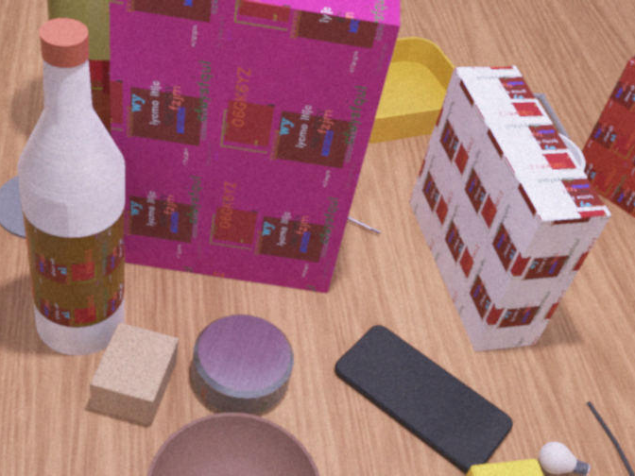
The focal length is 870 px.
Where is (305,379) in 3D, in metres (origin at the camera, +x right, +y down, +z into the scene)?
(-0.010, 0.123, 0.757)

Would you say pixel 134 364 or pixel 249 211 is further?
pixel 249 211

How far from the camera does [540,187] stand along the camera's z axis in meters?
0.708

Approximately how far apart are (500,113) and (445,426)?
0.274 m

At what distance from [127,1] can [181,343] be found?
30.2cm

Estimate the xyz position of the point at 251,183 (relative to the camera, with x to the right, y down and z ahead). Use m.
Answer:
(-0.055, -0.046, 0.728)

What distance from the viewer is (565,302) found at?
0.870 metres

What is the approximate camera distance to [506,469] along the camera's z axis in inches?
26.95

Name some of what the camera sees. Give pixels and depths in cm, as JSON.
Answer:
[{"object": "bulb", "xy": [560, 460], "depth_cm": 71.8}]

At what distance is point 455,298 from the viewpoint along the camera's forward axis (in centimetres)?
83.9

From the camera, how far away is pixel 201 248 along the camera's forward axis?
791 millimetres

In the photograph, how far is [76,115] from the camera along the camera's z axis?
575 mm

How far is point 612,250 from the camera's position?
0.932 meters

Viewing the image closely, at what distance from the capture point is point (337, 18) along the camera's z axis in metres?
0.609

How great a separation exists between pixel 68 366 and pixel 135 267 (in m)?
0.123

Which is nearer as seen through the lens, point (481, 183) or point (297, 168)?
point (297, 168)

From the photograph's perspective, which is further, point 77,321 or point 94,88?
point 94,88

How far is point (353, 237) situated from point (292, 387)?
19.5 centimetres
